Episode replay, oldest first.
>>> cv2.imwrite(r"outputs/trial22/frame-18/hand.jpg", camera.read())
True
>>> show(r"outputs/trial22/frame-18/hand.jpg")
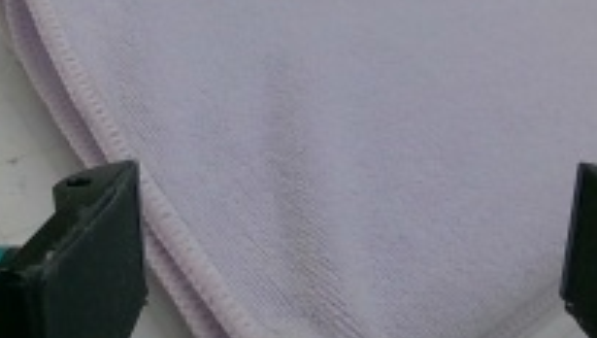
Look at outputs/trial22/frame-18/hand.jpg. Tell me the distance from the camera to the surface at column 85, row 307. approximately 7.5 cm
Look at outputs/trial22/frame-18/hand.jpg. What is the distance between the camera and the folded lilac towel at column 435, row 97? approximately 21.6 cm
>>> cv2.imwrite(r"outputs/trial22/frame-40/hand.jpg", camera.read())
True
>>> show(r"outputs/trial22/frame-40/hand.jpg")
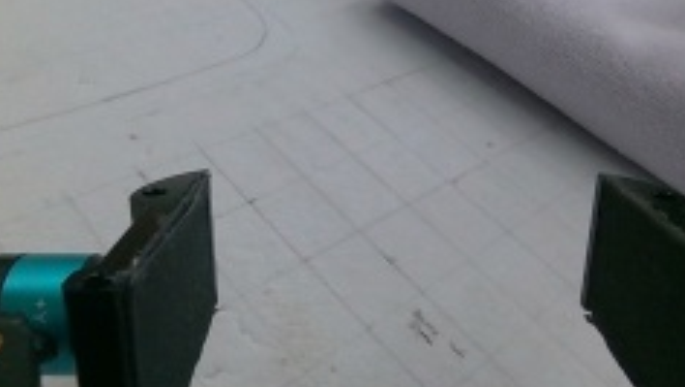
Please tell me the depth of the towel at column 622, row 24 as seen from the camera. approximately 21.4 cm
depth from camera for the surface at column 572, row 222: approximately 19.6 cm
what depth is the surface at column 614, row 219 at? approximately 9.6 cm
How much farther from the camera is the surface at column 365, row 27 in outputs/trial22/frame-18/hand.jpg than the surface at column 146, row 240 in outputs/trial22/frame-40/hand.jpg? 16.0 cm
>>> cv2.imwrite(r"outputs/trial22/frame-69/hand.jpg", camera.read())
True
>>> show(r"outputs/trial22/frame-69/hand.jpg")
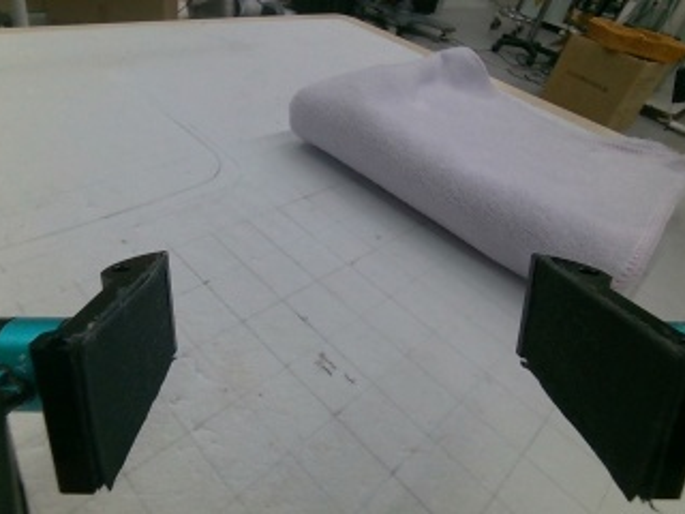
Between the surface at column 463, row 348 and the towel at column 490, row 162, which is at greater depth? the towel at column 490, row 162
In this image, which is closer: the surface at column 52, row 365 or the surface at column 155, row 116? the surface at column 52, row 365
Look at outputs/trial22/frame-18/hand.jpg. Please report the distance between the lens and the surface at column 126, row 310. approximately 8.9 cm
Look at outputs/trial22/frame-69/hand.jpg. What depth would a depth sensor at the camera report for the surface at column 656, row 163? approximately 29.7 cm
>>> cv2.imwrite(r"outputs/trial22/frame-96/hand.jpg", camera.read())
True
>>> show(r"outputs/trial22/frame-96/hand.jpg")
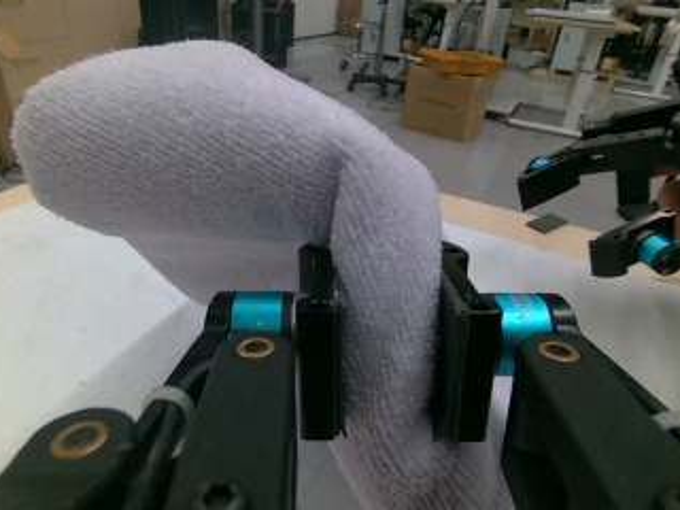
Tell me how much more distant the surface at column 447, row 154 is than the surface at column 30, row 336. approximately 222.2 cm
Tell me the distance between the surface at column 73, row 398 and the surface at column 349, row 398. approximately 18.2 cm
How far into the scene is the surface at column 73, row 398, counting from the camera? approximately 20.9 cm
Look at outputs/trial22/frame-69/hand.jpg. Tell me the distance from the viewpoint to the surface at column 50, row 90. approximately 26.3 cm
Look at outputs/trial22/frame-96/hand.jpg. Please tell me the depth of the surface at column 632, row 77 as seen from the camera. approximately 434.5 cm
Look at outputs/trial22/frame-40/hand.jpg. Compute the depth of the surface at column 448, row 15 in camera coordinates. approximately 23.6 cm
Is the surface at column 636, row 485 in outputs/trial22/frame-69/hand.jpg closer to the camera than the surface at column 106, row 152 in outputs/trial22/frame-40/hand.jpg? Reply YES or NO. YES
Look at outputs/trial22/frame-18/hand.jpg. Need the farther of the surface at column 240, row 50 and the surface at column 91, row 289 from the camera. the surface at column 240, row 50
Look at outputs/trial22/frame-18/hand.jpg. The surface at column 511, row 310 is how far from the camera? approximately 15.8 cm
